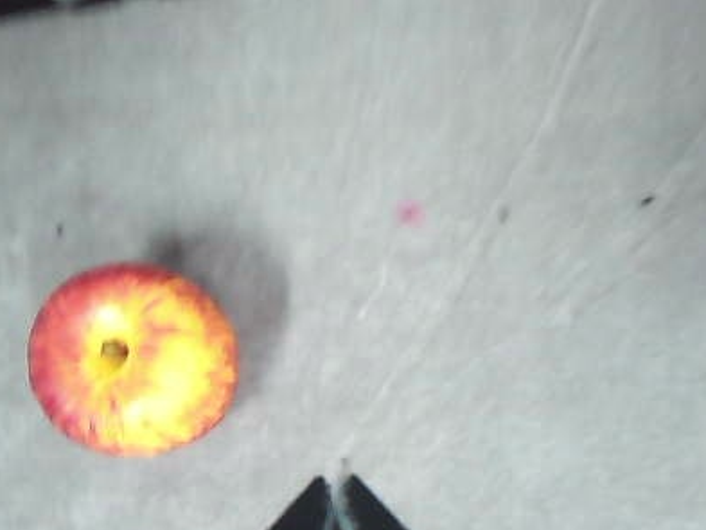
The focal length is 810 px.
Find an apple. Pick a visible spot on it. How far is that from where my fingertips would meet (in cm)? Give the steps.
Where the fingertips would meet: at (338, 496), depth ≈ 13.4 cm
Apple: at (132, 360), depth ≈ 29.2 cm
Forward = object depth - fingertip depth = 29.2 - 13.4 = 15.8 cm
Right of the fingertips ≈ -7.5 cm
Down from the fingertips ≈ -1.9 cm
Straight-line distance = √(forward² + right² + down²) = √(15.8² + (-7.5)² + (-1.9)²) = 17.6 cm
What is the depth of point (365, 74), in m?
0.342
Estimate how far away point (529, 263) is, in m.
0.321
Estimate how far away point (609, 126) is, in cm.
31.6
